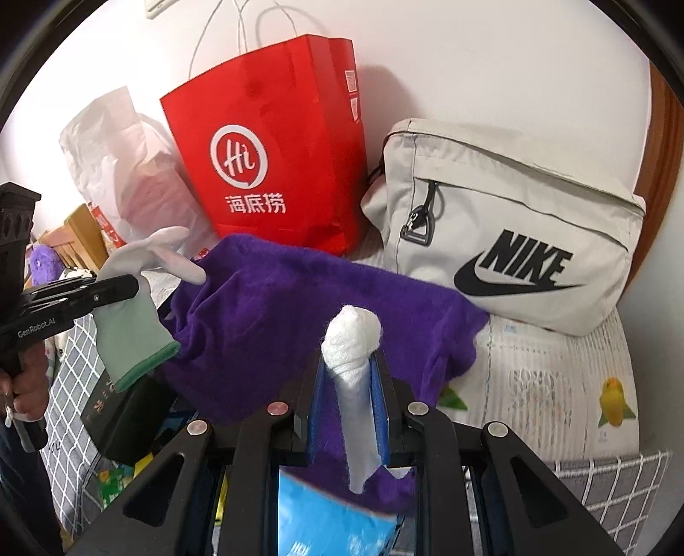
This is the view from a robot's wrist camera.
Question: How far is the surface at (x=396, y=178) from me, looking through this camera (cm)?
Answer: 25.4 centimeters

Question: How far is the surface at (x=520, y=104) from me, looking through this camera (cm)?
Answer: 22.5 centimeters

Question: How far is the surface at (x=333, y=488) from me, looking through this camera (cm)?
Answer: 13.5 centimeters

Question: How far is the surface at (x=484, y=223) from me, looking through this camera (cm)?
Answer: 21.0 centimeters

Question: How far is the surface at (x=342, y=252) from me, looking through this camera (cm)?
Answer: 32.8 centimeters

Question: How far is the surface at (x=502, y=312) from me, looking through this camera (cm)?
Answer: 24.2 centimeters

